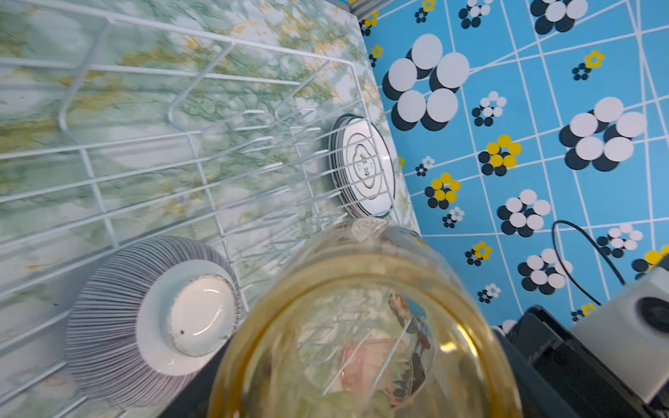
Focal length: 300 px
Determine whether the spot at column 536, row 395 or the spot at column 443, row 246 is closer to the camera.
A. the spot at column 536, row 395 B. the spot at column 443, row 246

A

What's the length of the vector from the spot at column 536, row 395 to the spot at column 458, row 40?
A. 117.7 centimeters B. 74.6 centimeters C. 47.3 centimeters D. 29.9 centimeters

B

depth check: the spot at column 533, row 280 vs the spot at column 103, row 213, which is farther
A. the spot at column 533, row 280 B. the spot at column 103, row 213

A

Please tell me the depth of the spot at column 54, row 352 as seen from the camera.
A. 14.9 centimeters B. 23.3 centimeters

B

